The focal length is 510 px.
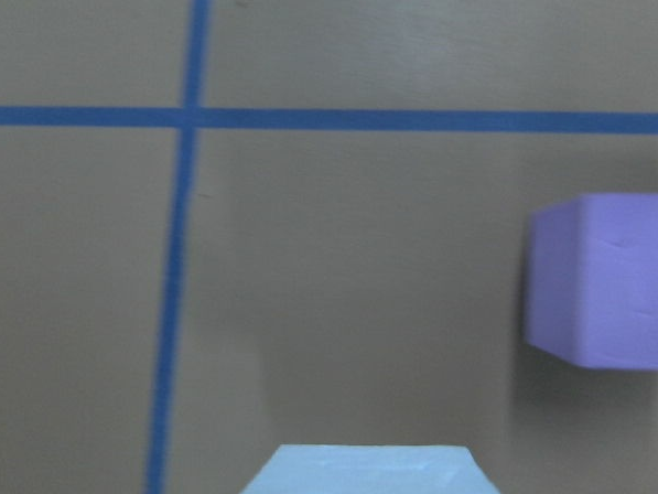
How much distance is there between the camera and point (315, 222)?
21.8cm

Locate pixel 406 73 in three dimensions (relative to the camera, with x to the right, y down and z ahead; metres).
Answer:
(0.033, -0.075, 0.219)

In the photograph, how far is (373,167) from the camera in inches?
8.55

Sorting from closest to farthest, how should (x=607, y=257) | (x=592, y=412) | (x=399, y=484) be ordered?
(x=399, y=484) → (x=607, y=257) → (x=592, y=412)

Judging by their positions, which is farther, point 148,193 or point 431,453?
point 148,193

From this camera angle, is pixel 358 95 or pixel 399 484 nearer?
pixel 399 484

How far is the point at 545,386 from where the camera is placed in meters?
0.216

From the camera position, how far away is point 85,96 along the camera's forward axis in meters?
0.224

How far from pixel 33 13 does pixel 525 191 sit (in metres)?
0.230

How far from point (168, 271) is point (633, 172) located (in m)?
0.204

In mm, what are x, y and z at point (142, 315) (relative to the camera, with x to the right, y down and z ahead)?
(-81, 30, 222)

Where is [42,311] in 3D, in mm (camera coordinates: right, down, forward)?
(-127, 29, 223)

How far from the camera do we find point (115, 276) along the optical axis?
0.730 feet

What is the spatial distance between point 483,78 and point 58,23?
18.9 cm

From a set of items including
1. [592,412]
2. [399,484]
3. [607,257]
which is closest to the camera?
[399,484]

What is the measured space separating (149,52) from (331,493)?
200mm

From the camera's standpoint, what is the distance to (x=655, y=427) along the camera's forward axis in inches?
8.45

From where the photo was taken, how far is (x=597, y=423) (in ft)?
0.706

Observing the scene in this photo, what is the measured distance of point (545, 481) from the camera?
21.5 centimetres

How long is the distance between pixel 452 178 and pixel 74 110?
0.552 feet

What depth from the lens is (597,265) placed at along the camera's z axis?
0.555ft

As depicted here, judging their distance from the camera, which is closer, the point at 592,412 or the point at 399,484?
the point at 399,484

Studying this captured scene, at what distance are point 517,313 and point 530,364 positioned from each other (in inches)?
0.87
